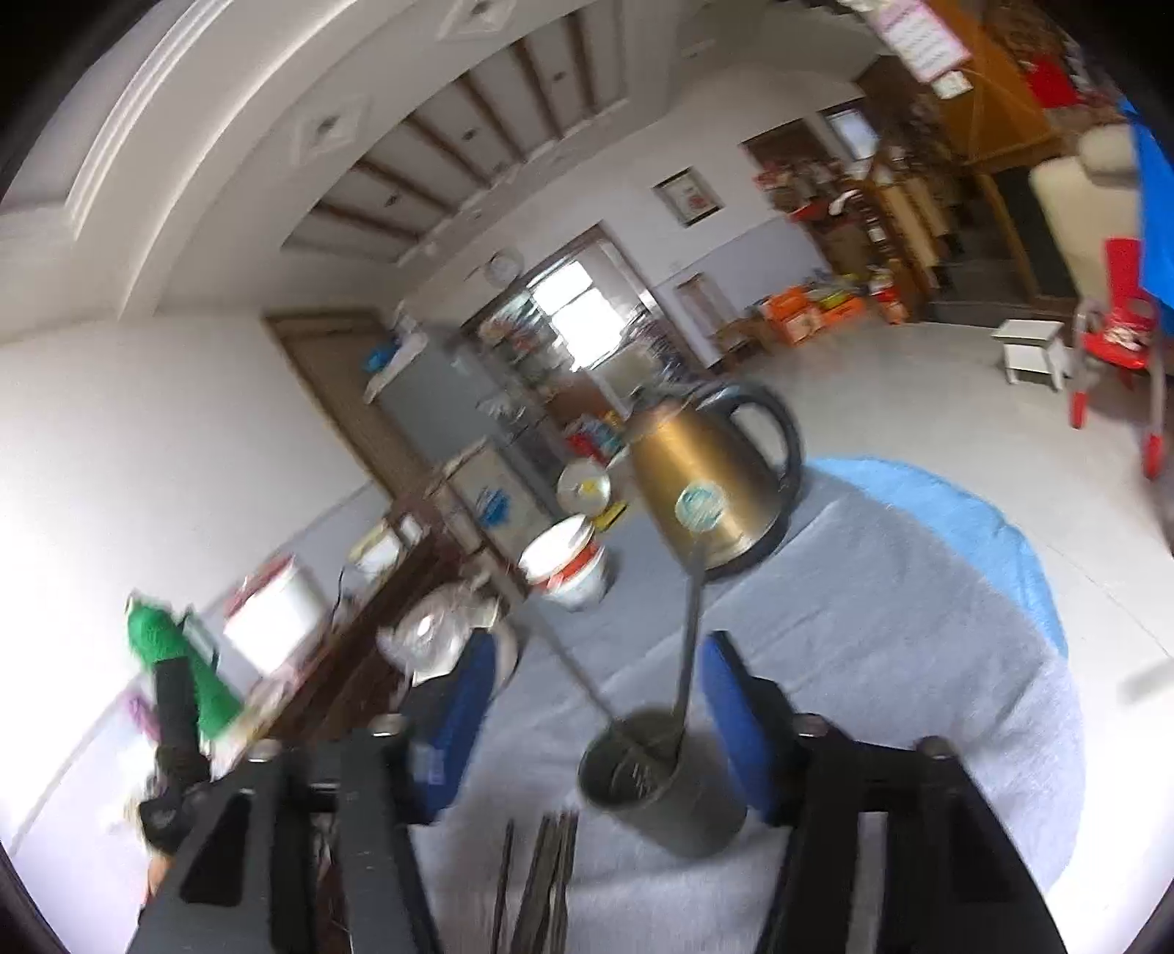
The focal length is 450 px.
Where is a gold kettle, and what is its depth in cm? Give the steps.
Pixel: (703, 478)
Opposite edges: (706, 384), (732, 574)
Size in pixels = sqrt((732 - 706)^2 + (574 - 384)^2) = 192 px
Physical size: about 21.8 cm
Distance = focal length * physical size / size in pixels = 450 * 21.8 / 192 = 51.1 cm
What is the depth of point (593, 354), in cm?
454.6
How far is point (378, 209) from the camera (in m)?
2.412
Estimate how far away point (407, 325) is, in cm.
277.1
